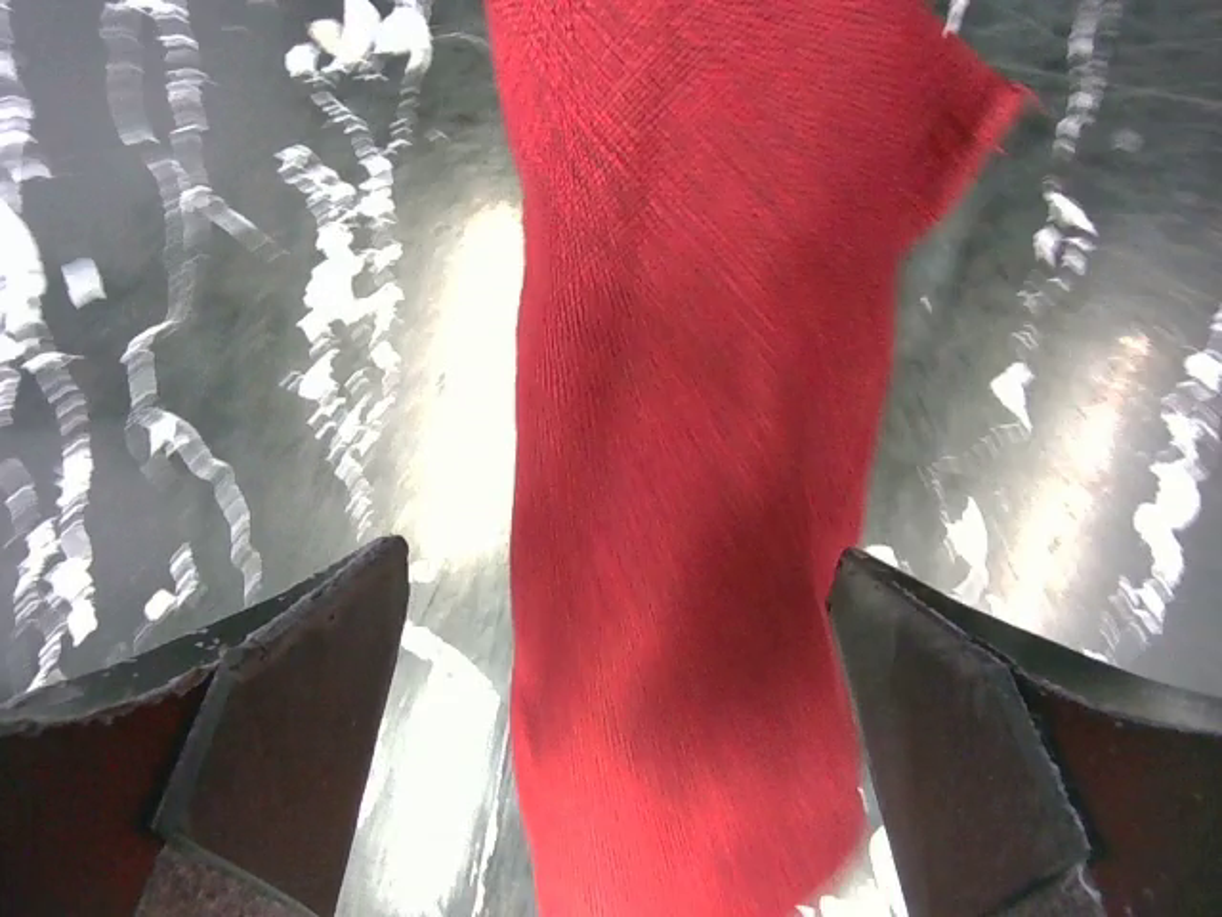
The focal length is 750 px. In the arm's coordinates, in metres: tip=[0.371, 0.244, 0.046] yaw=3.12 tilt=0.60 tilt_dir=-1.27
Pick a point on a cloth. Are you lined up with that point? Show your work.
Cloth: at (736, 163)
Spot straight below the gripper: (638, 511)
Error right in the picture ≈ 0.020 m
Error up in the picture ≈ 0.076 m
Picture right, in the arm's axes = (cos(yaw), sin(yaw)) = (cos(3.12), sin(3.12)) = (-1.000, 0.022)
Picture up, in the arm's axes = (-sin(yaw), cos(yaw)) = (-0.022, -1.000)
Move = error right × picture right + error up × picture up = 0.020 × (-1.000, 0.022) + 0.076 × (-0.022, -1.000) = (-0.022, -0.076) m
Target = tip + move = (0.371, 0.244) + (-0.022, -0.076) = (0.349, 0.168) m
Length of the move = √((-0.022)² + (-0.076)²) = 0.079 m
Lined up (within 0.02 m)? 0.079 ≥ 0.02, so no
